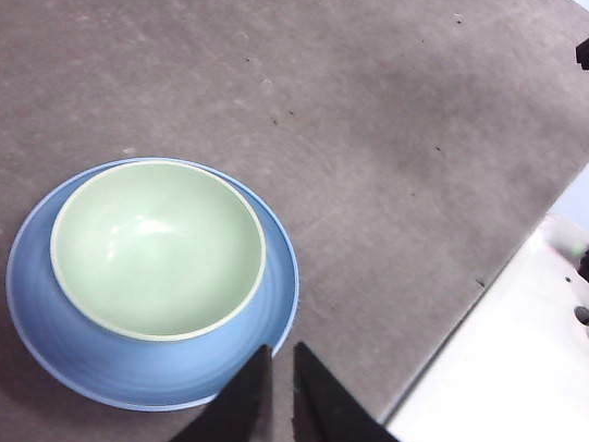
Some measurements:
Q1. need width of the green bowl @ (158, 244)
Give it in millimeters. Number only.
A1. 143

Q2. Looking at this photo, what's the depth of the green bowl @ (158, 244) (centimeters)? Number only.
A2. 38.4

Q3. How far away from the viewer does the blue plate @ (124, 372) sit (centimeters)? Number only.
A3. 32.6

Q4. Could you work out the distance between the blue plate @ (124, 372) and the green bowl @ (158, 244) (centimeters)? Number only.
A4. 10.2

